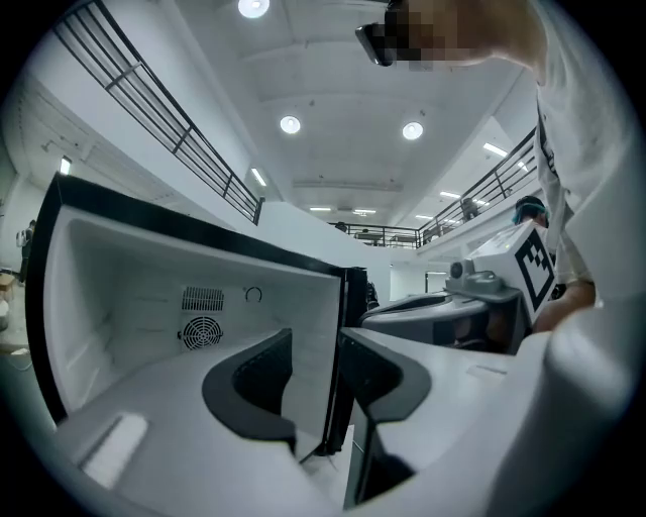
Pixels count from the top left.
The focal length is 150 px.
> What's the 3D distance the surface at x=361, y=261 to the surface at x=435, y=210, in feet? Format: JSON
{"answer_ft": 19.0}
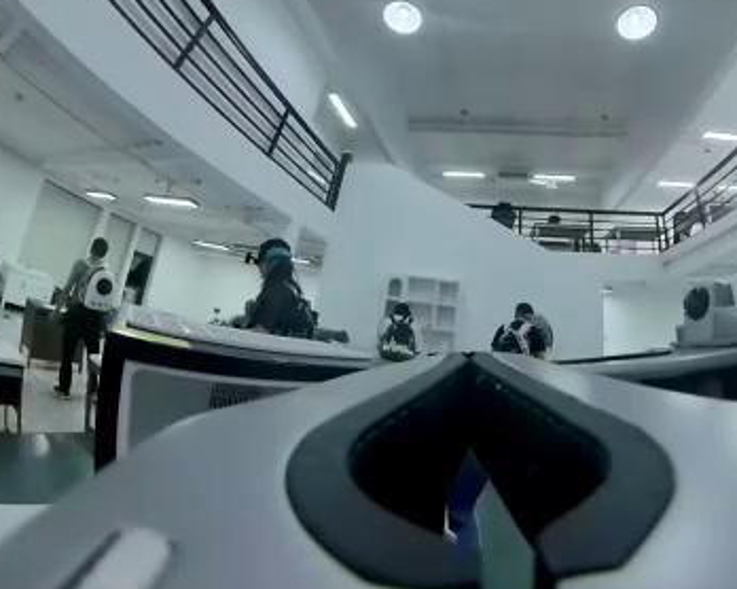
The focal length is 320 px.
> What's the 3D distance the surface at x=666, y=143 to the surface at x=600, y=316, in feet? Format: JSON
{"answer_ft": 13.9}
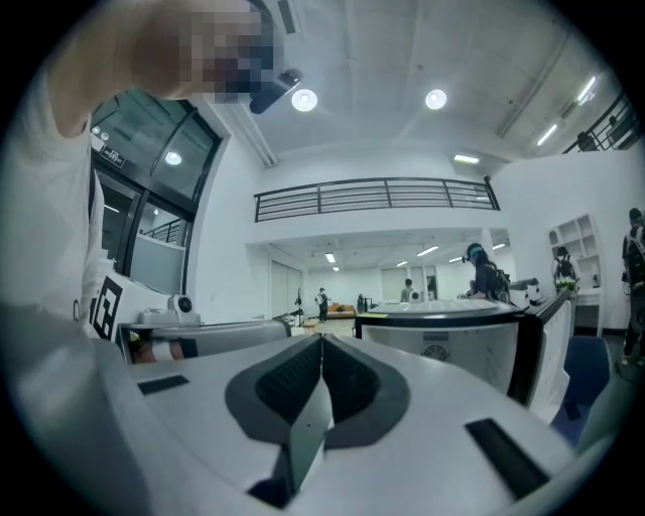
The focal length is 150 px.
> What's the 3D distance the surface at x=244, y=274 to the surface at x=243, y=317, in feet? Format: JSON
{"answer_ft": 3.0}
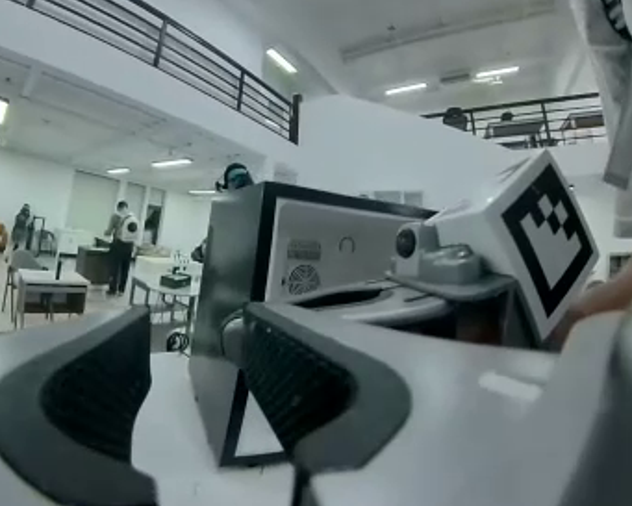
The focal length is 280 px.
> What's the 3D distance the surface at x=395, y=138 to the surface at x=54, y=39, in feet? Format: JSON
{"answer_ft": 15.1}
